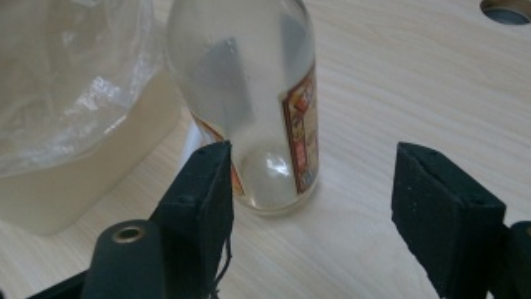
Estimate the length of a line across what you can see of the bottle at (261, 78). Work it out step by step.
Actual size ≈ 5.7 cm
Edge pixels: (176, 82), (315, 77)
Size in pixels = √((315 - 176)² + (82 - 77)²) = 139 px
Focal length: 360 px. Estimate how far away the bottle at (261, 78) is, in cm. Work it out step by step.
Depth = focal length · actual size / size in pixels = 360 · 5.7 / 139 = 14.8 cm
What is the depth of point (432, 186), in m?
0.079
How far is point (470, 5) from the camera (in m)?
0.334
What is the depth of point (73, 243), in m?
0.234
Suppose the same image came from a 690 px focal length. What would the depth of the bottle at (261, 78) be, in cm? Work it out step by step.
Depth = focal length · actual size / size in pixels = 690 · 5.7 / 139 = 28.3 cm
